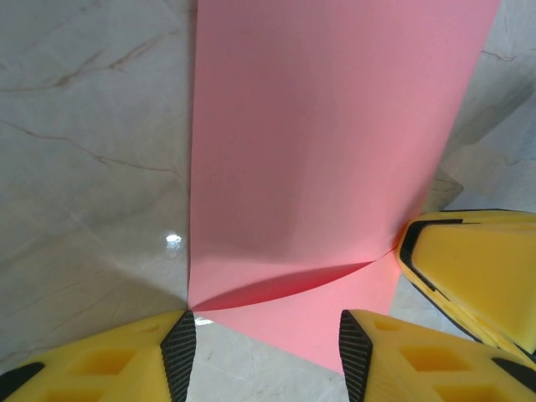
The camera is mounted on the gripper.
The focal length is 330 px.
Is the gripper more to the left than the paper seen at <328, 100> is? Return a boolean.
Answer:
True
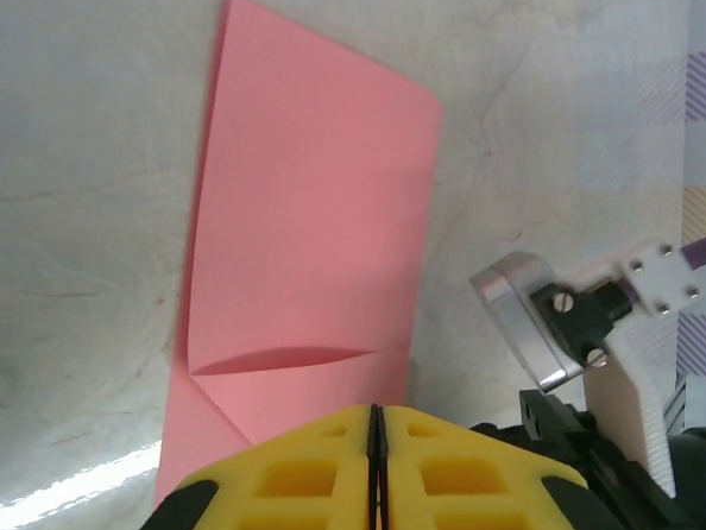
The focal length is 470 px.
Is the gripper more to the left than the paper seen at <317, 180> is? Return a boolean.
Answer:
False
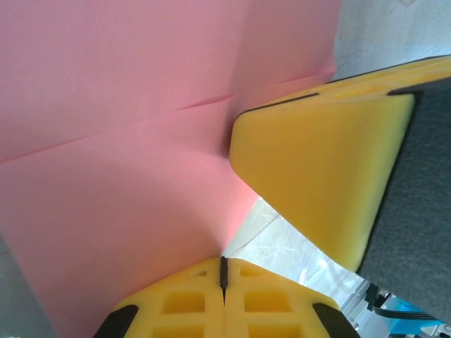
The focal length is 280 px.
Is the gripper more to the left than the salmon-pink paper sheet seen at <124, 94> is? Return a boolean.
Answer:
False
